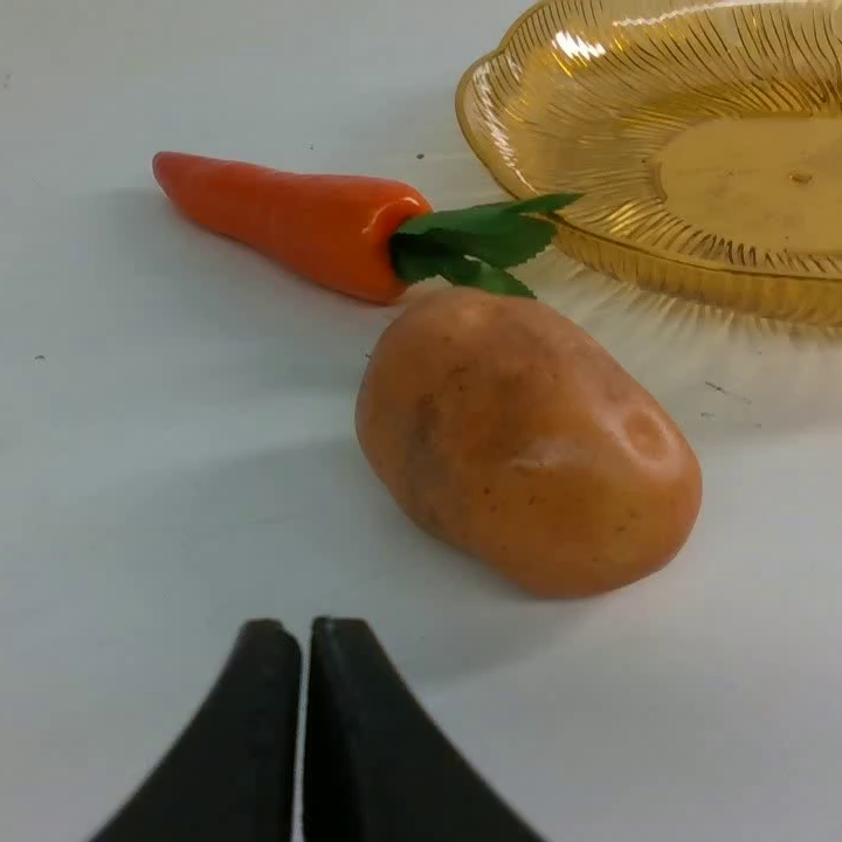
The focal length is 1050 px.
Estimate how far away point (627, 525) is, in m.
0.233
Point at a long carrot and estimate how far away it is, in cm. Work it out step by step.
Position in the image: (354, 232)
Edges: (352, 296), (365, 177)
Apparent size = √((365 − 352)² + (296 − 177)²) = 120 px
Actual size ≈ 4.0 cm
Depth = focal length × actual size / apparent size = 1050 × 4.0 / 120 = 35.0 cm
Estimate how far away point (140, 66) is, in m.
0.553
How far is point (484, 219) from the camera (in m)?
0.323
